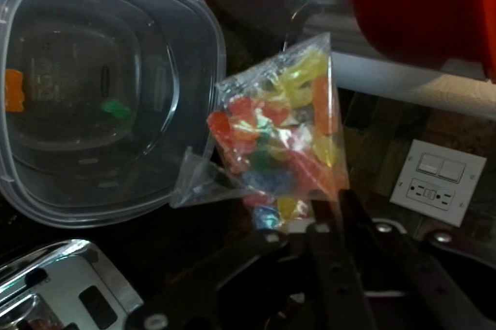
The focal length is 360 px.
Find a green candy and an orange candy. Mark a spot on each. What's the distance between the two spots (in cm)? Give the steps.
Green candy: at (116, 109), depth ≈ 31.1 cm
Orange candy: at (14, 90), depth ≈ 24.7 cm
Difference across the image ≈ 4.4 cm
Depth difference = 31.1 − 24.7 = 6.4 cm
Straight-line distance = √(difference across the image² + depth difference²) = √(4.4² + 6.4²) = 7.8 cm
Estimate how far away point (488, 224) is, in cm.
53.9
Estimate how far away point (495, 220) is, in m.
0.535
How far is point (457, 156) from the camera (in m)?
0.570
